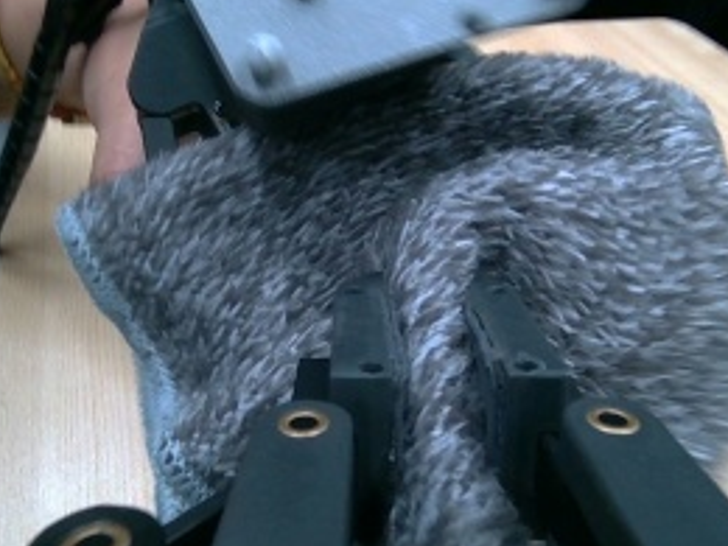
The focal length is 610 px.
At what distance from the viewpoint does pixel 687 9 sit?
110.6 cm

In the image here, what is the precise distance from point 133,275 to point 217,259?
0.02 meters

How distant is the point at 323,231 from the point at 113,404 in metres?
0.17

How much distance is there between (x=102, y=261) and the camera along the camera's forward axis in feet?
0.37

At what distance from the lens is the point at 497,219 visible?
4.14 inches

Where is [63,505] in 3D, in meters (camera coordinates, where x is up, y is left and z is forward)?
(-0.081, 0.105, 0.211)

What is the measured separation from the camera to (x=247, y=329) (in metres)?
0.10

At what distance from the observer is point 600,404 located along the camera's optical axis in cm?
7.2

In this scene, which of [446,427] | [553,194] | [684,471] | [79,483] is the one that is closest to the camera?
[684,471]

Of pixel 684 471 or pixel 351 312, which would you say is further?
pixel 351 312

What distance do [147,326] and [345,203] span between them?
42 mm

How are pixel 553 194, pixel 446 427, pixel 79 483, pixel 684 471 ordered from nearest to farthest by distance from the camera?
pixel 684 471, pixel 446 427, pixel 553 194, pixel 79 483

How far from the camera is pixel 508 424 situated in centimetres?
7.7

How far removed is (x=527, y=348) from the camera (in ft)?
0.26

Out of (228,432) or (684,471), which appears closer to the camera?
(684,471)

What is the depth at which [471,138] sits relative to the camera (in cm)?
11.2

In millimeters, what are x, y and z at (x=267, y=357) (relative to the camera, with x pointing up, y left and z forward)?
(-14, 16, 101)

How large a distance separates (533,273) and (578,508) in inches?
1.92

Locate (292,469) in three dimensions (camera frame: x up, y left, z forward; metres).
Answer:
(-0.020, 0.007, 0.062)

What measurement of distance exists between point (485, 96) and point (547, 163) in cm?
1.7

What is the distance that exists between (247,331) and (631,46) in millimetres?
547

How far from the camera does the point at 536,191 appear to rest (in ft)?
0.34
